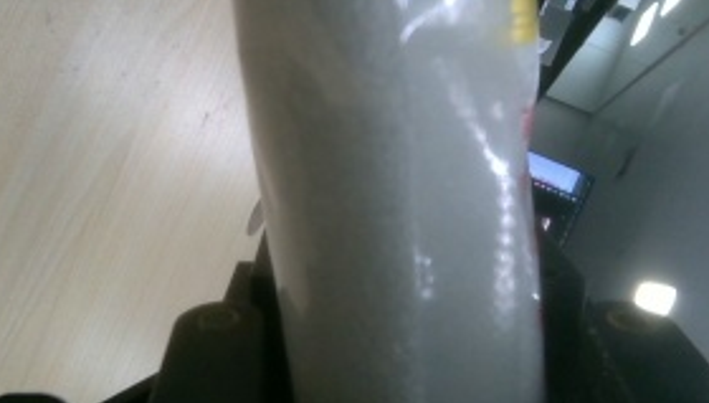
Q1. Which is more close to camera, the spot at pixel x=132, y=127 or the spot at pixel x=206, y=330? Answer in a sentence.
A1. That's the spot at pixel x=206, y=330.

Q2. What's the camera depth reading for the bag at x=401, y=145? Answer in a sentence.
A2. It's roughly 0.059 metres from the lens.

Q3. Taking depth into account, what's the distance between the spot at pixel x=44, y=46 and the spot at pixel x=707, y=145? Answer in a sentence.
A3. I'd say 4.009 metres.

Q4. The spot at pixel x=500, y=259 — depth? Answer in a sentence.
A4. It's roughly 0.064 metres from the lens.

